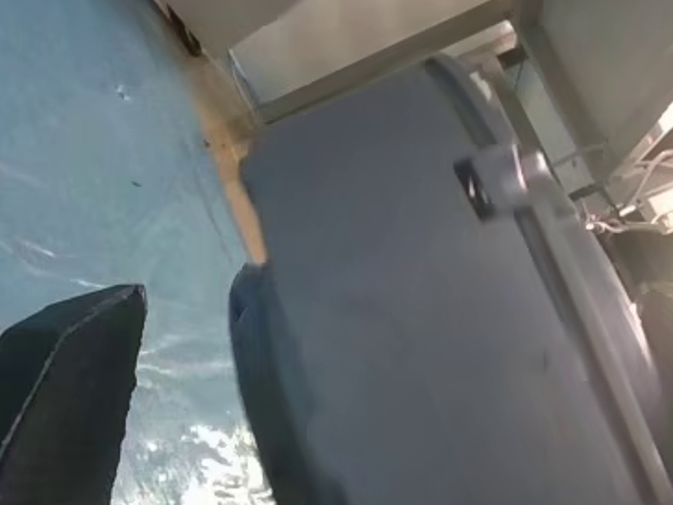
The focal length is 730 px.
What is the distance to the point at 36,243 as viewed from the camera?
280mm

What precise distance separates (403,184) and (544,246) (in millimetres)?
17

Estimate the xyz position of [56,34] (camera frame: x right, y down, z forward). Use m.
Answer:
(-0.170, -0.133, 0.428)

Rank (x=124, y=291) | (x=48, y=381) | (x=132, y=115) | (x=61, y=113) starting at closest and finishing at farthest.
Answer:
(x=48, y=381) < (x=124, y=291) < (x=61, y=113) < (x=132, y=115)

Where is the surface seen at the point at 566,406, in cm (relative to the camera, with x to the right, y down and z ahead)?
(2.4, 1.6, 7.6)

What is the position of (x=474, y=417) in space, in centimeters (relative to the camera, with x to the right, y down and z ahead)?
(1.4, 1.7, 7.6)

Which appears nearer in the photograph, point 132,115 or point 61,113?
point 61,113

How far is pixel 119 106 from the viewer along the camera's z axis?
1.579 feet

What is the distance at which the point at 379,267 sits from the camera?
0.271ft

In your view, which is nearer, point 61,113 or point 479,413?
point 479,413

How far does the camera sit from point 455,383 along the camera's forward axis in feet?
0.255

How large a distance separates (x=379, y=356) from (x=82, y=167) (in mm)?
322

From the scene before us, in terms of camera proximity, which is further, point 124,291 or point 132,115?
point 132,115

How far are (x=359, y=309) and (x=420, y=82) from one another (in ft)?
0.098

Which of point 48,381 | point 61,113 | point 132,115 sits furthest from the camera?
point 132,115

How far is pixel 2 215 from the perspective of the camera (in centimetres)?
26.4

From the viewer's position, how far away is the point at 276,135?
92mm

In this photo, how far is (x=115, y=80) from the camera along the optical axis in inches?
19.90

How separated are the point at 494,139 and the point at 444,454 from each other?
36 mm

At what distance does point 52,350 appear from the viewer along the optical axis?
2.93 inches

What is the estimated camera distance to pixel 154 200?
0.453 m
